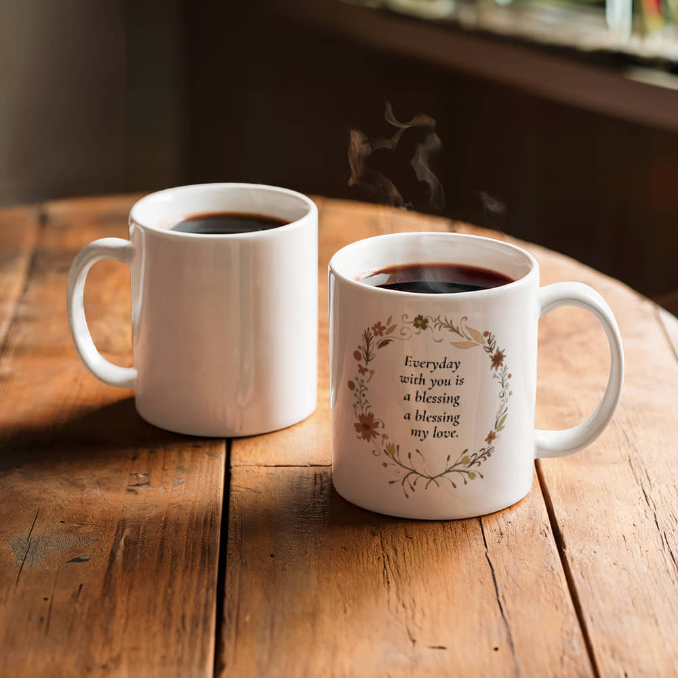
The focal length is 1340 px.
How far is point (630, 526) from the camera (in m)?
0.529
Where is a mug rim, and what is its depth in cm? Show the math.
Position in the image: (438, 295)
Opposite edges: (330, 263), (537, 267)
Span in pixels = √((537 - 330)² + (267 - 263)²) = 207 px
True span ≈ 8.3 cm
Depth = focal length × true span / span in pixels = 1340 × 8.3 / 207 = 53.7 cm
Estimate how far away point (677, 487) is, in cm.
55.6
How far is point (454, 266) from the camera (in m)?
0.559
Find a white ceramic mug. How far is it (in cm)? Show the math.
Position in the image: (445, 379)
Opposite edges: (427, 517), (466, 236)
Span in pixels = √((466 - 427)² + (517 - 236)²) = 284 px
True span ≈ 11.1 cm
Depth = focal length × true span / span in pixels = 1340 × 11.1 / 284 = 52.4 cm
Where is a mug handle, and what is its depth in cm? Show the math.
Position in the image: (615, 369)
Opposite edges: (580, 448), (587, 285)
Span in pixels = √((587 - 580)² + (448 - 285)²) = 163 px
True span ≈ 6.6 cm
Depth = focal length × true span / span in pixels = 1340 × 6.6 / 163 = 54.3 cm
